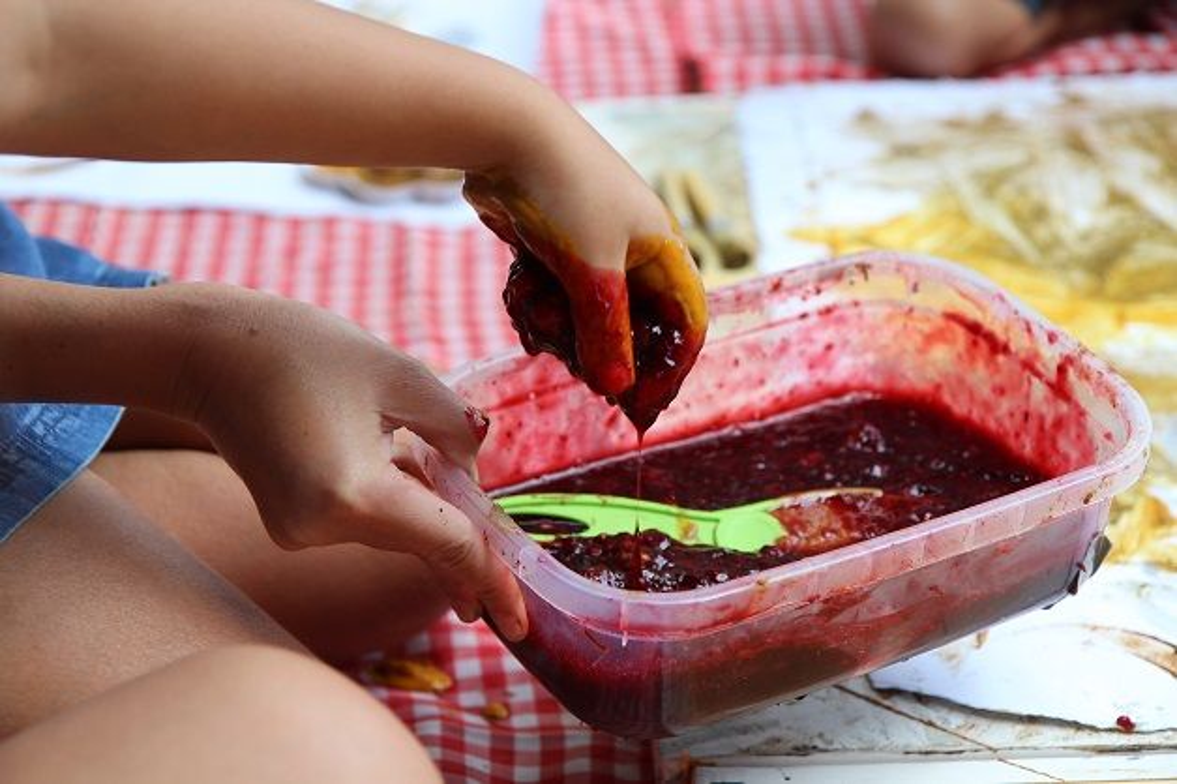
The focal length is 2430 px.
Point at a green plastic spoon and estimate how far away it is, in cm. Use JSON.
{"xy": [664, 518], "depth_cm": 89.3}
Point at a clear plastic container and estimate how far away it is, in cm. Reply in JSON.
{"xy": [836, 586], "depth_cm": 81.7}
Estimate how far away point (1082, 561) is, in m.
0.886
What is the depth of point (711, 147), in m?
1.323
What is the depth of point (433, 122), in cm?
80.3
